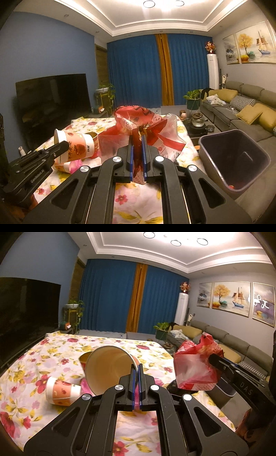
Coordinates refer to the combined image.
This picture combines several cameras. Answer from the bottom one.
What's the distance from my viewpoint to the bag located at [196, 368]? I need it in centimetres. 14.6
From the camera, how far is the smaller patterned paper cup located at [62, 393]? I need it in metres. 0.163
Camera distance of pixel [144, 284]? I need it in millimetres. 3050
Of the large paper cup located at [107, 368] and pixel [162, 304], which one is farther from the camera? pixel [162, 304]
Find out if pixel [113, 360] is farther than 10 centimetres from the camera Yep
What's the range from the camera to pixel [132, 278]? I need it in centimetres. 293.0
